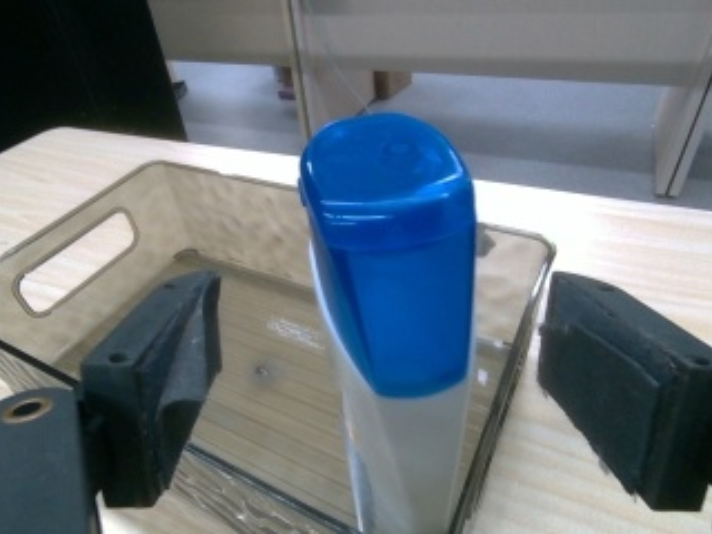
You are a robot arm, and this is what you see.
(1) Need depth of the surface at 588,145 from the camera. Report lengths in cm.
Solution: 181.1
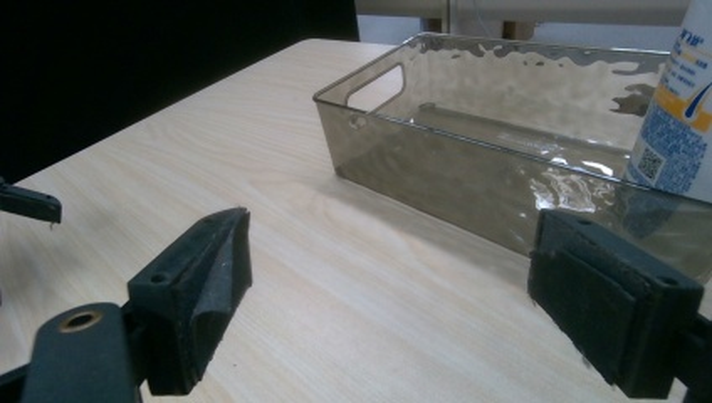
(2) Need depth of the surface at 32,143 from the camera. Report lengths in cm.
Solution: 72.0
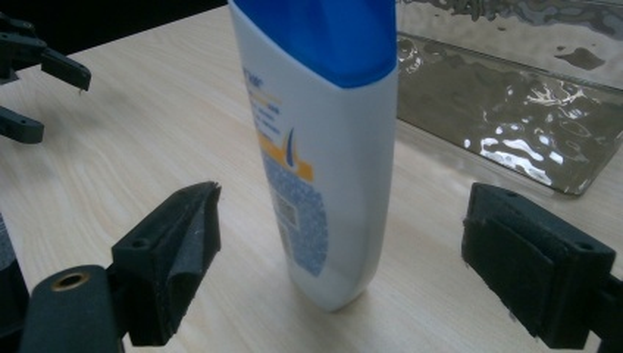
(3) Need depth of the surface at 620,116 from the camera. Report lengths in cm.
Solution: 25.0
